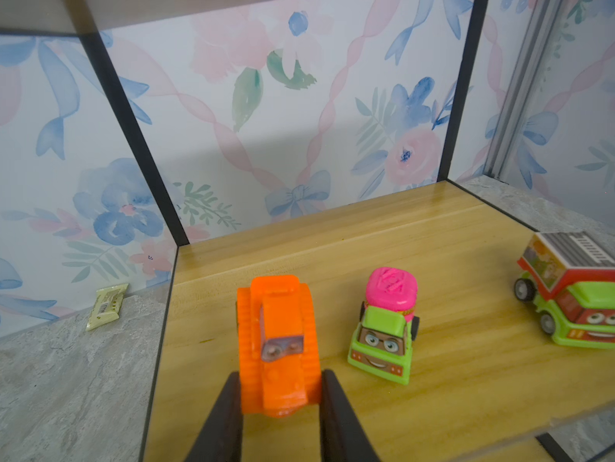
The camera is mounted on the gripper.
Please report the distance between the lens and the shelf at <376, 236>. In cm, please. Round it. The shelf at <376, 236> is at a depth of 23 cm.
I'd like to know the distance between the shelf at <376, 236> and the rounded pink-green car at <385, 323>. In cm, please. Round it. A string stretched from the shelf at <376, 236> to the rounded pink-green car at <385, 323> would measure 11 cm.
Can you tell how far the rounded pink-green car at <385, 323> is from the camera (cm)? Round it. The distance from the camera to the rounded pink-green car at <385, 323> comes out to 13 cm.
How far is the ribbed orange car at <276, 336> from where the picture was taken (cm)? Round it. The z-distance from the camera to the ribbed orange car at <276, 336> is 8 cm.
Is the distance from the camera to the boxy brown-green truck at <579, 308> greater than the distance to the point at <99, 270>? no
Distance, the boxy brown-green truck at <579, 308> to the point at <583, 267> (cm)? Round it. The 3D distance between the boxy brown-green truck at <579, 308> and the point at <583, 267> comes to 2 cm.
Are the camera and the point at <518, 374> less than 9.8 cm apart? no
